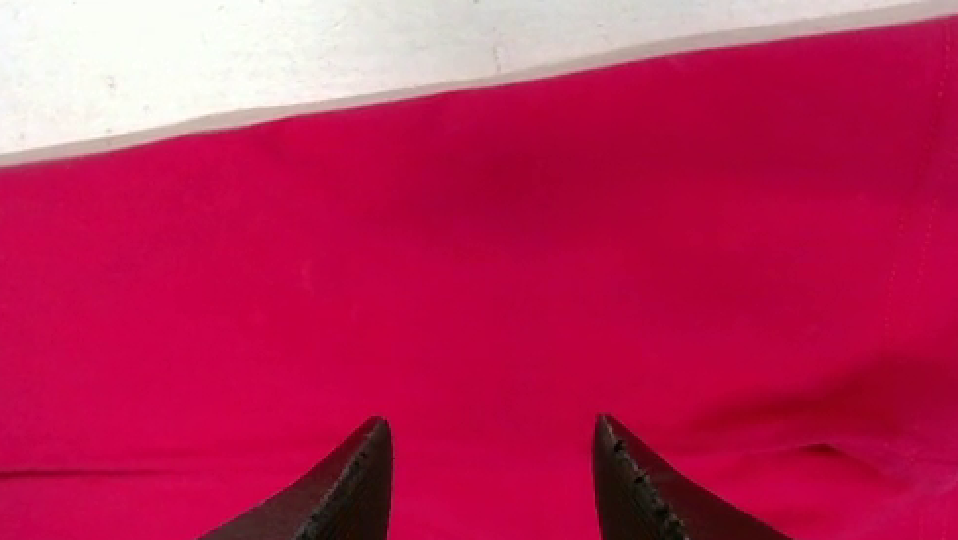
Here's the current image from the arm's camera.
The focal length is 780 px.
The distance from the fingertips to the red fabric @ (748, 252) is 107 mm.
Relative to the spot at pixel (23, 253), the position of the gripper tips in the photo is lower.
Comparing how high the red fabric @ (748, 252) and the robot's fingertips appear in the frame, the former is higher.
